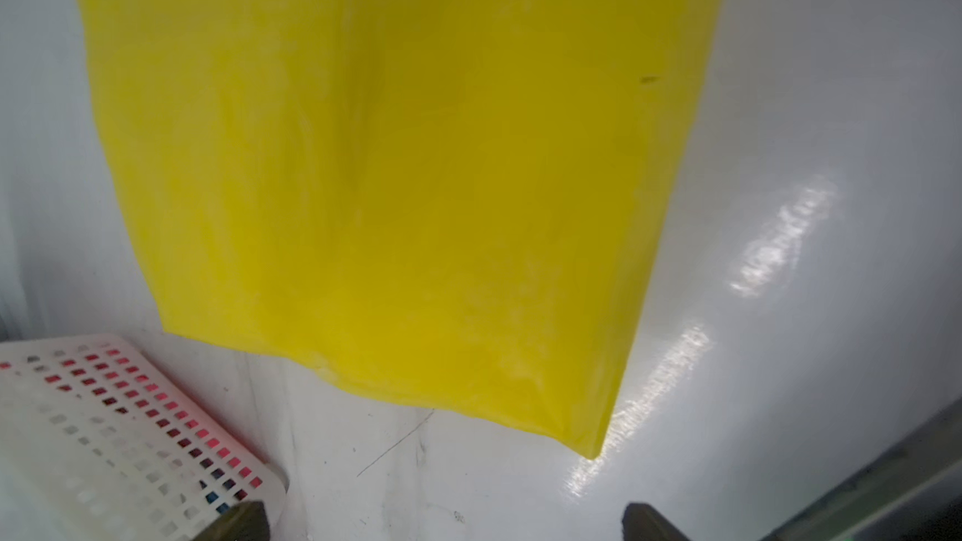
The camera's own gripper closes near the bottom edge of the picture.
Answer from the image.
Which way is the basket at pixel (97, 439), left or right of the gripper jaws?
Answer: Left.
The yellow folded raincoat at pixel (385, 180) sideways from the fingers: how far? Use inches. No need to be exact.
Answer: Left by 1 in.
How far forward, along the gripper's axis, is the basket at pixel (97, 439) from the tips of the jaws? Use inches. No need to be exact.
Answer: Roughly 4 in.
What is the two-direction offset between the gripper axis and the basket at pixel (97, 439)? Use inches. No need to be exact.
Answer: Left by 8 in and down by 3 in.
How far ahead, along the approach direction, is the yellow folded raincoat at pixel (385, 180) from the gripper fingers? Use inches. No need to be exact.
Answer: Roughly 4 in.
